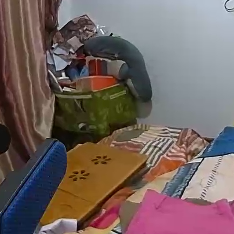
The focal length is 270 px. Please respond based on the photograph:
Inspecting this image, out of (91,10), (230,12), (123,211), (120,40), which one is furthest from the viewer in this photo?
(91,10)

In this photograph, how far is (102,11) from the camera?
6.891 ft

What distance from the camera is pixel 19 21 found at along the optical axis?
1.81m

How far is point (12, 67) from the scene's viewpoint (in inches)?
70.79

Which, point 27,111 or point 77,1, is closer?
point 27,111

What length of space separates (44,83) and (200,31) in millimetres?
1181

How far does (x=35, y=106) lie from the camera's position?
1.93 m

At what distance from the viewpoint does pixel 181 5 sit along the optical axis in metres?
1.69

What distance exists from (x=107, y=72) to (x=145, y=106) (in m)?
0.41

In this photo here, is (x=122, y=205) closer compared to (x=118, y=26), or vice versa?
(x=122, y=205)

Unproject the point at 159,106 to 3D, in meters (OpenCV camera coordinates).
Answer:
(0.318, -0.077, 2.035)

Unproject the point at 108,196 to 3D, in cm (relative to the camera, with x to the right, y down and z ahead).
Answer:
(-3.7, 26.3, 88.7)

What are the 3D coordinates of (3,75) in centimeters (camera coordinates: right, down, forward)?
(-80.0, -24.6, 175.6)

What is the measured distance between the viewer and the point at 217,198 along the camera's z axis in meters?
0.71

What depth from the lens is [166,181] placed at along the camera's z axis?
894 millimetres

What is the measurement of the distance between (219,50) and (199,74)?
22.7 centimetres

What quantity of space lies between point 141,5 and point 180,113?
846mm

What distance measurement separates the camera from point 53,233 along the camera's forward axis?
66.7 centimetres

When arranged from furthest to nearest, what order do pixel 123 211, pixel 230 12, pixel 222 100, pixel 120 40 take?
pixel 120 40, pixel 222 100, pixel 230 12, pixel 123 211

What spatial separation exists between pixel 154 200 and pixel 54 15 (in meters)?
1.94

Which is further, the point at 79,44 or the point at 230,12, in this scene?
the point at 79,44

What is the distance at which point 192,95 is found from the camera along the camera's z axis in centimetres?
184.3

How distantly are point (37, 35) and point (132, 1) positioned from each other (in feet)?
2.54
